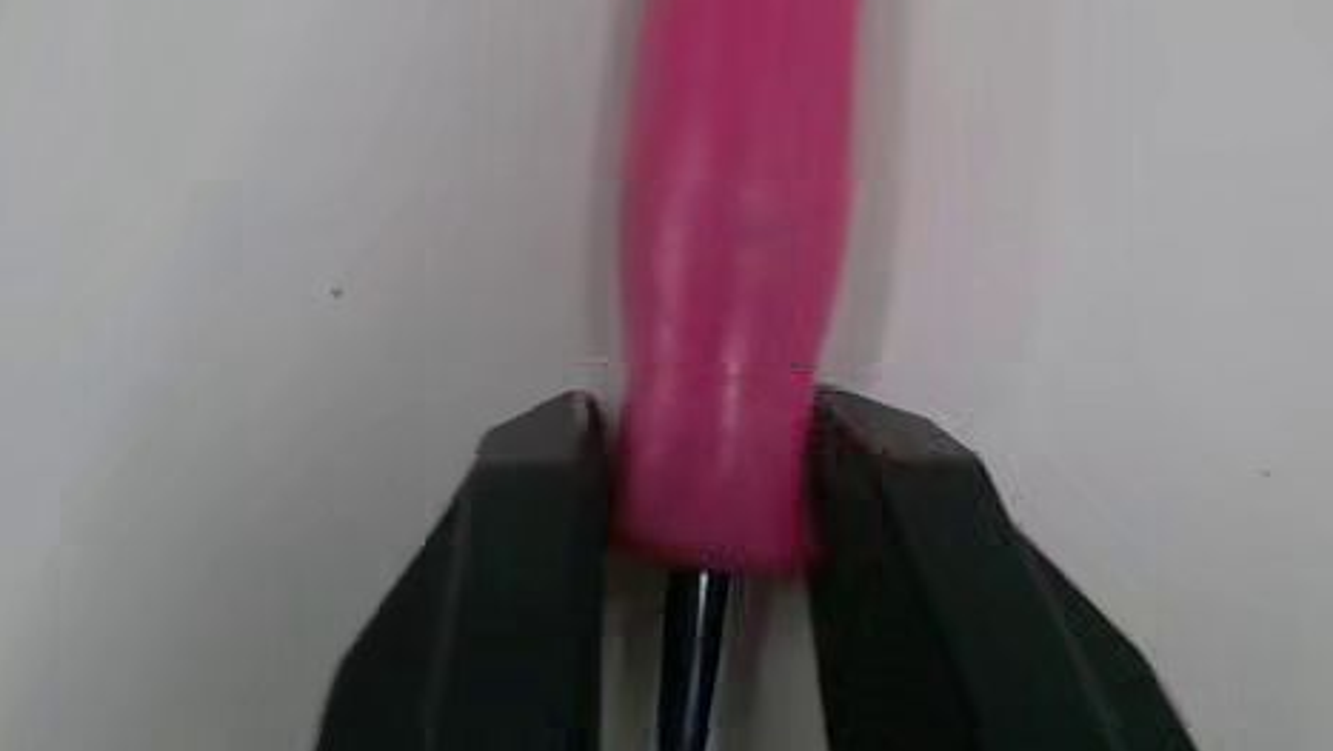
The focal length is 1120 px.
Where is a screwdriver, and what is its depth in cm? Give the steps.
Location: (749, 61)
Endpoints: (625, 328), (819, 339)
Size in the image = √((819 - 625)² + (339 - 328)²) = 194 px
Actual size ≈ 1.6 cm
Distance = focal length × actual size / size in the image = 1120 × 1.6 / 194 = 9.2 cm
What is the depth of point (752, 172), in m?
0.095
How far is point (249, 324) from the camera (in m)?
0.105
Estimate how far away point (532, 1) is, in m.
0.115
